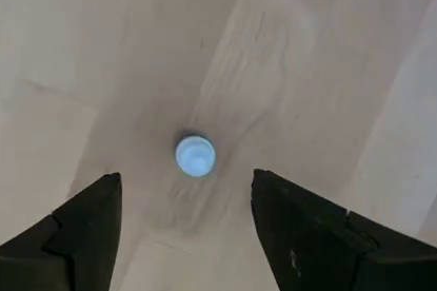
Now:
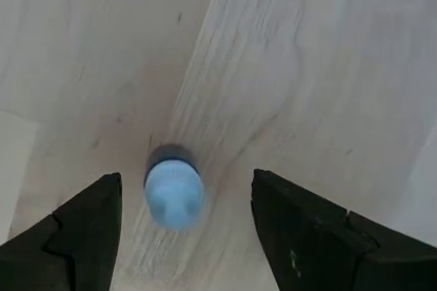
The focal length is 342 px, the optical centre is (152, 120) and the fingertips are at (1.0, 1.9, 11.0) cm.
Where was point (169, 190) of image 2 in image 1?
[191, 156]
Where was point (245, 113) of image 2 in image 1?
[245, 110]
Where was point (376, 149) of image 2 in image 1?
[333, 139]
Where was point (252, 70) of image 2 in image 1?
[250, 81]
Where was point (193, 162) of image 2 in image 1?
[209, 139]
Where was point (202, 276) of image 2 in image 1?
[211, 223]
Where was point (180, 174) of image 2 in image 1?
[200, 146]
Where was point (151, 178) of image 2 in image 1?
[179, 148]
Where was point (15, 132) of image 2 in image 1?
[80, 116]
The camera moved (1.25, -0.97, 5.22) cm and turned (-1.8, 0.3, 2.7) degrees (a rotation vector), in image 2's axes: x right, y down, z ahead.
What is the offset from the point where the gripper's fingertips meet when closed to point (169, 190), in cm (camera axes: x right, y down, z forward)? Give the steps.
Match in image 1: (191, 156)
Lens distortion: small
With the camera's turn undone = (191, 156) rotated by (1.8, -0.3, -2.7) degrees = (190, 143)
Disparity in y = 143 − 190 = -47 px
Pixels from centre = 143 − 120 = 23 px
Depth = (focal length × move down − pixels from centre × move ahead) / disparity = (342 × (-0.97) − 23 × 5.22) / (-47) = (-331.74 − 120.06) / (-47) = -451.8 / (-47) = 9.6 cm
Right of the camera = (x − centre x) × depth / focal length = (169 − 152) × 9.6 / 342 = 0.5 cm
Down from the camera = (y − centre y) × depth / focal length = (190 − 120) × 9.6 / 342 = 2.0 cm
Offset = (right, down, depth) − fingertips = (0.5, 2.0, 9.6) − (1.0, 1.9, 11.0) = (-0.5, 0.1, -1.4) cm
Is that point where the fingertips would close? yes
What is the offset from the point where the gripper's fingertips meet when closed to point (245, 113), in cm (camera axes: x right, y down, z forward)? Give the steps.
Match in image 1: (245, 110)
Lens distortion: small
With the camera's turn undone = (245, 110) rotated by (1.8, -0.3, -2.7) degrees = (242, 95)
Disparity in y = 95 − 113 = -18 px
Pixels from centre = 95 − 120 = -25 px
Depth = (focal length × move down − pixels from centre × move ahead) / disparity = (342 × (-0.97) − (-25) × 5.22) / (-18) = (-331.74 − (-130.5)) / (-18) = -201.24 / (-18) = 11.2 cm
Right of the camera = (x − centre x) × depth / focal length = (245 − 152) × 11.2 / 342 = 3.0 cm
Down from the camera = (y − centre y) × depth / focal length = (113 − 120) × 11.2 / 342 = -0.2 cm
Offset = (right, down, depth) − fingertips = (3.0, -0.2, 11.2) − (1.0, 1.9, 11.0) = (2.0, -2.1, 0.2) cm
Is that point where the fingertips would close? no
